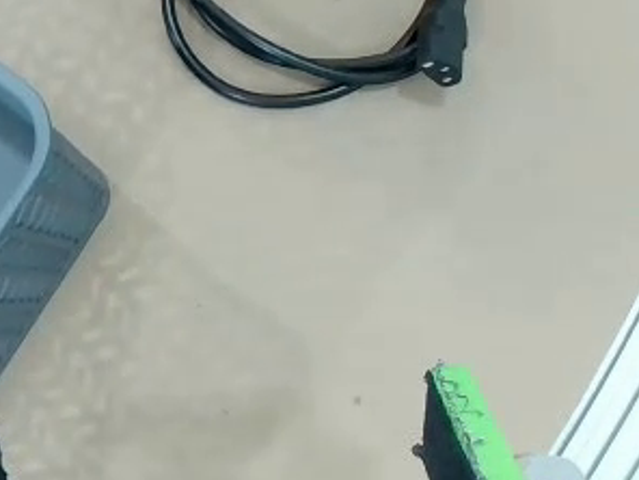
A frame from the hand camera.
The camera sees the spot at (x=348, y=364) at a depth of 36.9 cm.
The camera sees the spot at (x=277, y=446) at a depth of 36.6 cm.
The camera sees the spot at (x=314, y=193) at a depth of 37.4 cm.
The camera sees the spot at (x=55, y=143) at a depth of 25.7 cm.
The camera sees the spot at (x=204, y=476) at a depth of 36.4 cm.
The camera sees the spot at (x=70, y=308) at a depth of 36.8 cm.
